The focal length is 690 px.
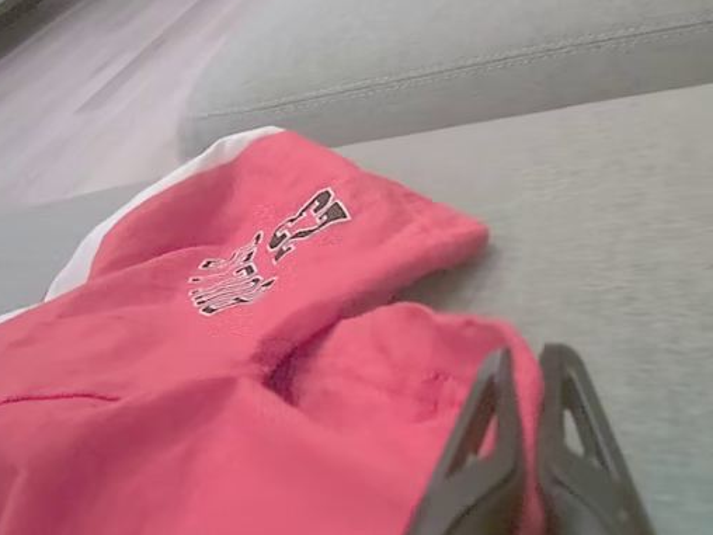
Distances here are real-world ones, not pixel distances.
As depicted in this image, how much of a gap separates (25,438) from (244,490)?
5.3cm

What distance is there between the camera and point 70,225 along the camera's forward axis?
41.6 cm

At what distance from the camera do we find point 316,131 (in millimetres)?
552

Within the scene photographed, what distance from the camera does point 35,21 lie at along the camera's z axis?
3.008m

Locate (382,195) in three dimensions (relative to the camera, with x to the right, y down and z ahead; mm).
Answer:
(10, -25, 250)

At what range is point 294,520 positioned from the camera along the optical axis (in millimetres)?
148

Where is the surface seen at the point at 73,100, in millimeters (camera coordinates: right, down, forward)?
(-704, -423, 2008)

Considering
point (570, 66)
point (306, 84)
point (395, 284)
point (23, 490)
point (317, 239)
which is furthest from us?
point (306, 84)

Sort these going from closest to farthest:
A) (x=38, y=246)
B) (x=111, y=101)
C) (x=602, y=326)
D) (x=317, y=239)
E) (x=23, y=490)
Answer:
(x=23, y=490), (x=602, y=326), (x=317, y=239), (x=38, y=246), (x=111, y=101)

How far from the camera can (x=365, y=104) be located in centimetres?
53.0

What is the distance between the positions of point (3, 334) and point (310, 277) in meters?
0.094

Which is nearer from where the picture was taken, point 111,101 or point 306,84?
point 306,84

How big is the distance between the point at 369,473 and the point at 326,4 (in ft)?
1.744

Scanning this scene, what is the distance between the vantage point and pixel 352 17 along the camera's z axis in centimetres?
57.3

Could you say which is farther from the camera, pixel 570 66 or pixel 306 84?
pixel 306 84

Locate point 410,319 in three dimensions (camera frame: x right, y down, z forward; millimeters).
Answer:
(14, 13, 180)

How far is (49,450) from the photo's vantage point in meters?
0.166

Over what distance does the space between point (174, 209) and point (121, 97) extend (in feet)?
5.604

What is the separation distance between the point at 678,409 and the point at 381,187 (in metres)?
0.135

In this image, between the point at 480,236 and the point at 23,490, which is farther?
the point at 480,236

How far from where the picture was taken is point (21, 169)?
1746 mm

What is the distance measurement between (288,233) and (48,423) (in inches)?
4.17

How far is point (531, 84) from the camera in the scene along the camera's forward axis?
1.550 feet
